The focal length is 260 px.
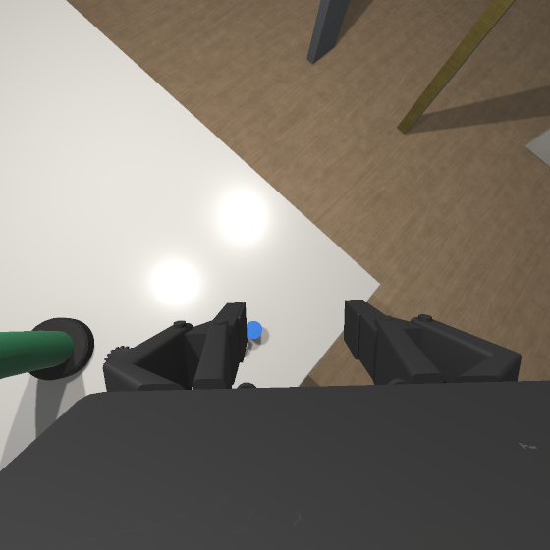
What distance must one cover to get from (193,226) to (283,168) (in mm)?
944

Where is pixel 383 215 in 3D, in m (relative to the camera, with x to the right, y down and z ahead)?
(0.541, -0.296, 1.303)

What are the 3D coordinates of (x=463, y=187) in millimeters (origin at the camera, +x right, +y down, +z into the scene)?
(1011, -472, 1405)

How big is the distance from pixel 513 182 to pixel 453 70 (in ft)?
2.515

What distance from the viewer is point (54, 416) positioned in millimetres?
383

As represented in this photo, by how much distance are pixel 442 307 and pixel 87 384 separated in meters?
1.360

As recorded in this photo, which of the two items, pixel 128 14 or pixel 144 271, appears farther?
pixel 128 14

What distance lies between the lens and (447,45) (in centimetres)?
163.4

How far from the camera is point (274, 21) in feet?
4.909

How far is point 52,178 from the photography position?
1.512ft

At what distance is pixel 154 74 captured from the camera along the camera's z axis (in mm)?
1315

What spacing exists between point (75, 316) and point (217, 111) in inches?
49.73

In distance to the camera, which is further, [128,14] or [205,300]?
[128,14]

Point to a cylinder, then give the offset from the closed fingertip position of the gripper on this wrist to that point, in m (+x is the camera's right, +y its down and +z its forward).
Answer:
(253, 329), offset (-0.044, 0.063, 0.282)

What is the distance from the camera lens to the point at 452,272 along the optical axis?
4.202ft

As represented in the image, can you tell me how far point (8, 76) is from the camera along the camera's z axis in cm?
49.3

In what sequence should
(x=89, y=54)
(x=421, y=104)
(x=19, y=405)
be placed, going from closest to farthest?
(x=19, y=405) < (x=89, y=54) < (x=421, y=104)

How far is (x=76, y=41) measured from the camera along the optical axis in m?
0.529
